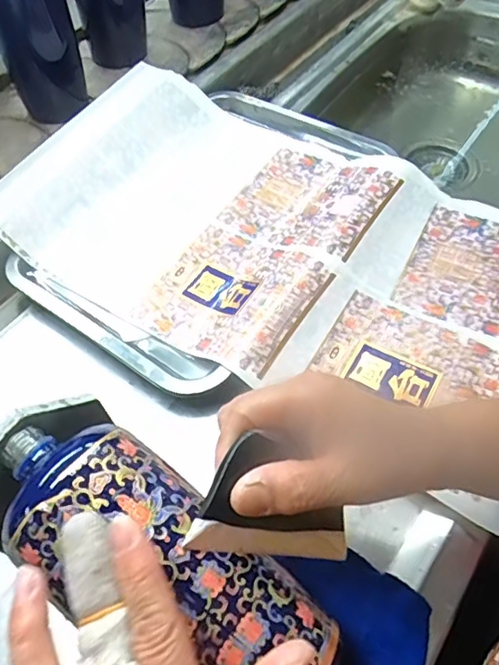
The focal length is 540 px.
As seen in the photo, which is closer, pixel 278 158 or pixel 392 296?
pixel 392 296

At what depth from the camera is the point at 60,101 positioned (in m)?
0.61

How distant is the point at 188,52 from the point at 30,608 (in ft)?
2.22

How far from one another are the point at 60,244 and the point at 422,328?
34.5cm

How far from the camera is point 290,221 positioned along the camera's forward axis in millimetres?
526

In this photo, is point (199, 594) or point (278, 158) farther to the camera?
point (278, 158)

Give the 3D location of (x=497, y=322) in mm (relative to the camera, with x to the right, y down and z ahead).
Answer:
(202, -9, 450)

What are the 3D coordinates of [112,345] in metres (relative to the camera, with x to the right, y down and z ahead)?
(-0.113, 0.011, 0.445)

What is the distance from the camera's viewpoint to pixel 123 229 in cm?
55.1

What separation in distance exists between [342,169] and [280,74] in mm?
295

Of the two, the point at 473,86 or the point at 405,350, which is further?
the point at 473,86

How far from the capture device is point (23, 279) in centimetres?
49.4

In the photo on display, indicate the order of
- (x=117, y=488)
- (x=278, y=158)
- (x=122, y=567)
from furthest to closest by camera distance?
(x=278, y=158) > (x=117, y=488) > (x=122, y=567)

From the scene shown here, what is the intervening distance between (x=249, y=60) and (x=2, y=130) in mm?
320

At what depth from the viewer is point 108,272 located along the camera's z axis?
52.4 cm

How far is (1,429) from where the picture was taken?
0.29m

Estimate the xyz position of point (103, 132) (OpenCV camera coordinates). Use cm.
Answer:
(-15.7, -21.5, 57.0)

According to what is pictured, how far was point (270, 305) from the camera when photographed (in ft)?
1.48

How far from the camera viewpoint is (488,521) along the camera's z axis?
35.8cm

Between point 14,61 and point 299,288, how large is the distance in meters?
0.40

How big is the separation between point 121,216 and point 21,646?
1.388 ft

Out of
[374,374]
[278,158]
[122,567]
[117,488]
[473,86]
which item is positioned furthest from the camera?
[473,86]

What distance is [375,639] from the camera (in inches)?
11.55
